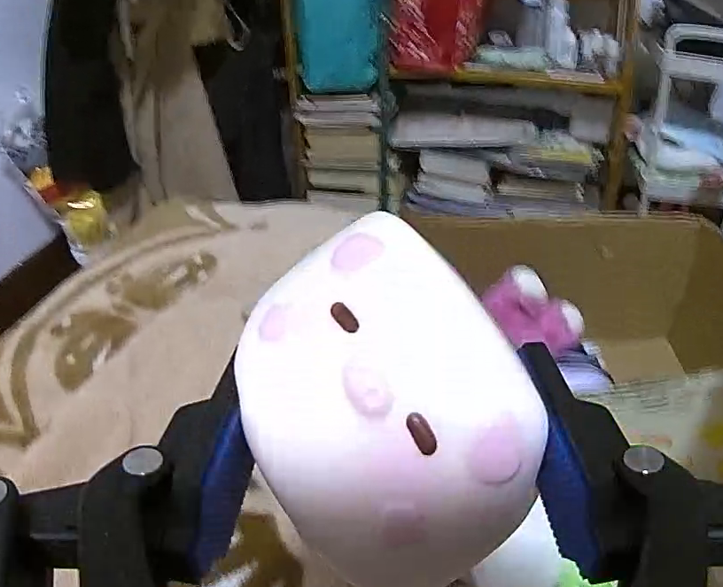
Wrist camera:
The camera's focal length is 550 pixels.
Q: What's the range from the camera to the magenta plush? Use a full sentence. If it isn't there, say 'None'.
A: The z-distance from the camera to the magenta plush is 29.5 centimetres.
Q: what is distance between the point at x=369, y=376 and the point at x=335, y=426
Use a full sentence.
A: Taking depth into account, the point at x=369, y=376 and the point at x=335, y=426 are 1.0 centimetres apart.
Q: Depth estimate for the point at x=94, y=305, please. Use a full sentence.
A: Along the camera's viewing axis, the point at x=94, y=305 is 47.6 centimetres out.
Q: Which would the camera see as farther away: the cluttered shelf @ x=462, y=51 or the point at x=158, y=483? Use a full sentence. If it isn't there, say 'None'.
A: Between the cluttered shelf @ x=462, y=51 and the point at x=158, y=483, the object deeper in the scene is the cluttered shelf @ x=462, y=51.
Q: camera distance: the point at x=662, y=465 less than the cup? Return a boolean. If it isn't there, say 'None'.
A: None
